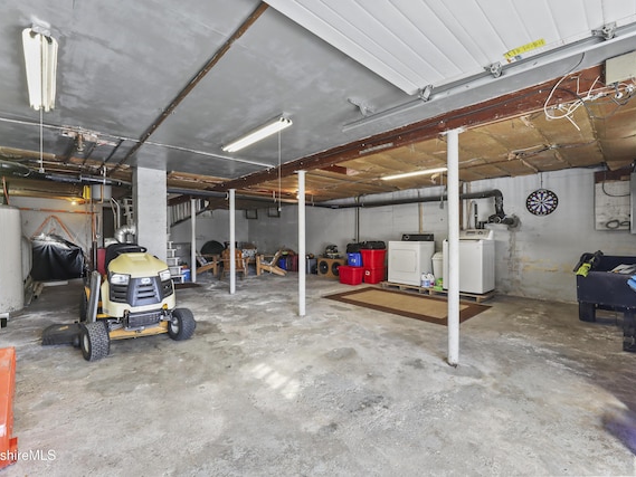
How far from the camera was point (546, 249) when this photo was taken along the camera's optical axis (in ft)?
18.1

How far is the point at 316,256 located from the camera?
395 inches

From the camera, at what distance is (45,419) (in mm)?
2169

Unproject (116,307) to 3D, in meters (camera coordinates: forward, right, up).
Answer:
(3.32, -2.21, -0.76)

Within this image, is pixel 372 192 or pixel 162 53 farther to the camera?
pixel 372 192

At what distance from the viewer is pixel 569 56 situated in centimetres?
181

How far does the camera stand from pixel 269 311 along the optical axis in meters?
5.01

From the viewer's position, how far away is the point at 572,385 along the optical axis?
2.44 metres

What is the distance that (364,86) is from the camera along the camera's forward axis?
2412mm

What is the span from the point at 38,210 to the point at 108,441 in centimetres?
905

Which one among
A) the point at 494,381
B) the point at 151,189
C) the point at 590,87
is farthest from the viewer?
the point at 151,189

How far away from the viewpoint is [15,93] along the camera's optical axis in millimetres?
2636

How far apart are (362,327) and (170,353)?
94.1 inches

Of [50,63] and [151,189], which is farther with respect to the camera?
[151,189]

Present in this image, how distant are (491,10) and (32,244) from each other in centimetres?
1024

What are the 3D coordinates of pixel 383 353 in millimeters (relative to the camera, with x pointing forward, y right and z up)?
(3196, 731, -1264)

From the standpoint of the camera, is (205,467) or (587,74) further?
(587,74)

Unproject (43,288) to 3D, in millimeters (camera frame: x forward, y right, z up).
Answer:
(7095, -6409, -1171)

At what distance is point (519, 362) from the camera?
114 inches

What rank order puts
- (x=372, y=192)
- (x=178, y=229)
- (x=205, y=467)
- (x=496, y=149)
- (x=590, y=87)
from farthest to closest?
(x=178, y=229) > (x=372, y=192) > (x=496, y=149) > (x=590, y=87) > (x=205, y=467)

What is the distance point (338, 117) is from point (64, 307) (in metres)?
5.79

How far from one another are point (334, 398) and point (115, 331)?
8.68 feet

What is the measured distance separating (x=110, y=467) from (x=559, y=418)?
292 cm
